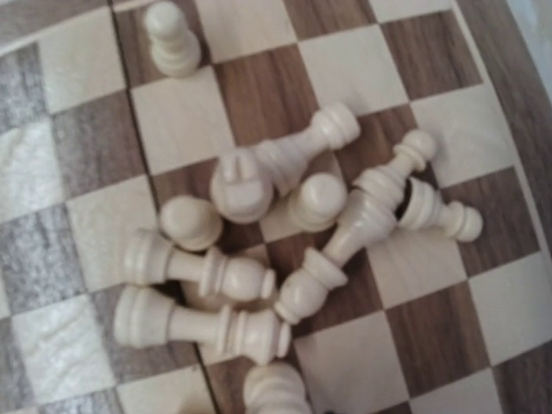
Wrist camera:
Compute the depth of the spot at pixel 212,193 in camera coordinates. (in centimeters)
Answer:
12cm
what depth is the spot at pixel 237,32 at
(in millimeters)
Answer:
143mm
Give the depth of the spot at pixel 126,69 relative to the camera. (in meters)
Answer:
0.14m
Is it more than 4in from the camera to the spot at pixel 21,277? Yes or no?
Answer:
Yes
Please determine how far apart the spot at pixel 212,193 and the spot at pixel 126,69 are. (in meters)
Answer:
0.06m
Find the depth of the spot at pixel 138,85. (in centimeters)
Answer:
14cm
